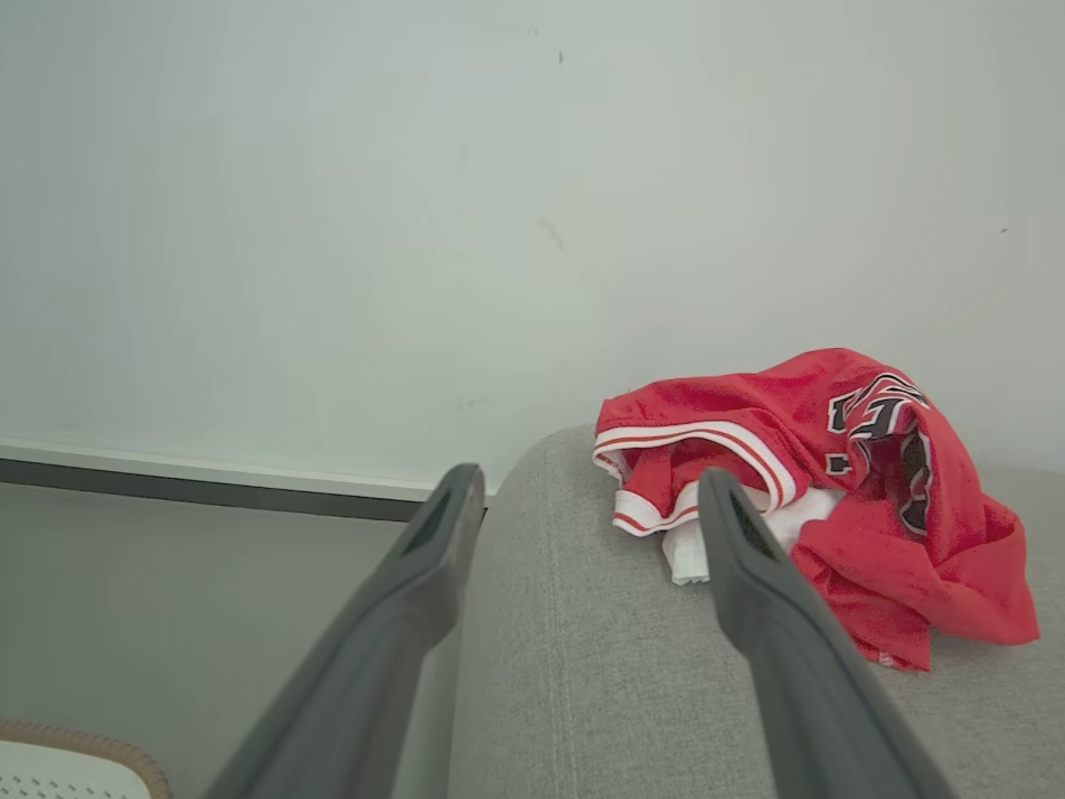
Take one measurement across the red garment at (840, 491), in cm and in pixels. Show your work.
True size ~ 22.6 cm
Endpoints: (643, 388), (1028, 590)
Size in pixels = sqrt((1028 - 643)**2 + (590 - 388)**2) = 435 px
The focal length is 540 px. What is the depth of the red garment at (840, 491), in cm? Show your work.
Depth = focal length * true size / size in pixels = 540 * 22.6 / 435 = 28.1 cm
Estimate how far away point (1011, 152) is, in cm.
59.5
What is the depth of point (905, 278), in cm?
66.4
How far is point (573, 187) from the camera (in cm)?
57.4
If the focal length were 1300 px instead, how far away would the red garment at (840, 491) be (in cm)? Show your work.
Depth = focal length * true size / size in pixels = 1300 * 22.6 / 435 = 67.5 cm
